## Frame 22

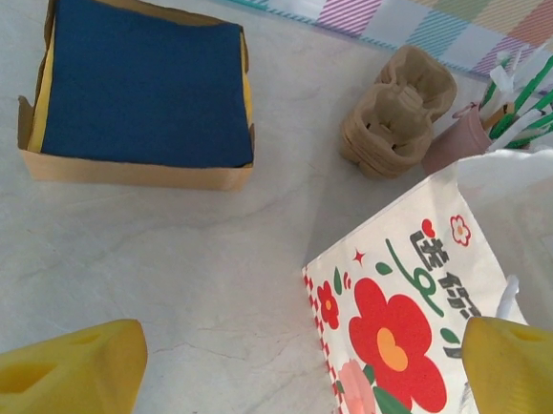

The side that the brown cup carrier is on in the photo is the right.
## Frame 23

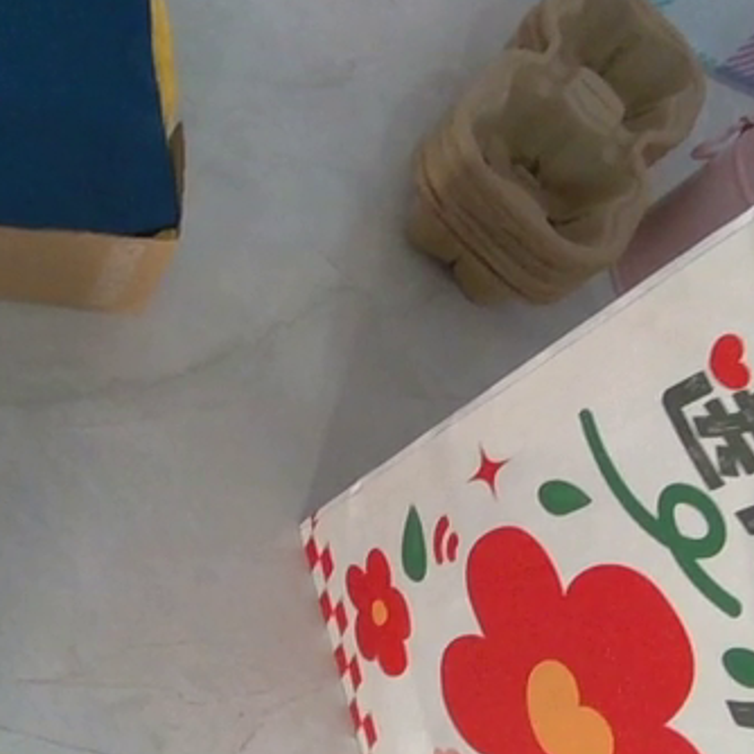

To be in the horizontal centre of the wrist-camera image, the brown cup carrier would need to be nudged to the left.
